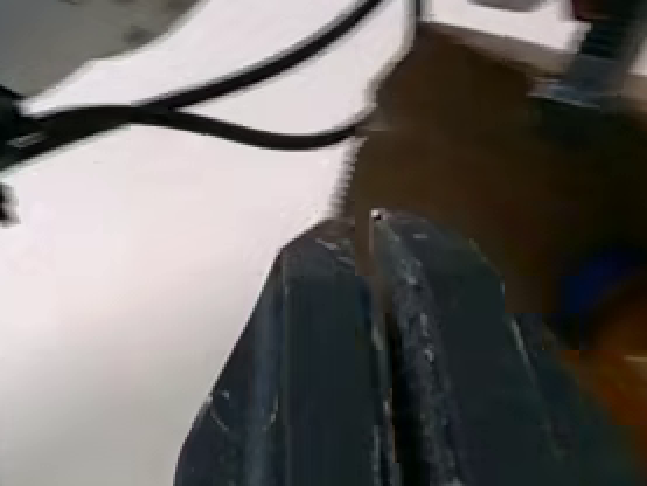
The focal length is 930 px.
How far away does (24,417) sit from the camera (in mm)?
332

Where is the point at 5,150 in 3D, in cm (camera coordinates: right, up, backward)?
(-8.3, 2.4, -23.6)

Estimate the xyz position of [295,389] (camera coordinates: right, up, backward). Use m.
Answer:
(-0.002, -0.010, -0.066)

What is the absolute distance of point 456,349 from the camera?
0.071 meters

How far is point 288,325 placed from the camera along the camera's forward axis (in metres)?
0.072

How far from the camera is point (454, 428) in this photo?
0.064m

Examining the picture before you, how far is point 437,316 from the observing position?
0.074 meters

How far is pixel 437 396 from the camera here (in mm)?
67

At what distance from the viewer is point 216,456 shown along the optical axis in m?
0.067

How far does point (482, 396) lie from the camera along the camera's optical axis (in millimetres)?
67

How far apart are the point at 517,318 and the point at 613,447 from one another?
0.54 inches

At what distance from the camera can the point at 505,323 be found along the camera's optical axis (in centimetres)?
7.4

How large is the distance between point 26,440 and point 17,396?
2.3cm

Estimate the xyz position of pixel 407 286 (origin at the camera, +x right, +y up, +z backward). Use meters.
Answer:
(0.007, -0.003, -0.078)
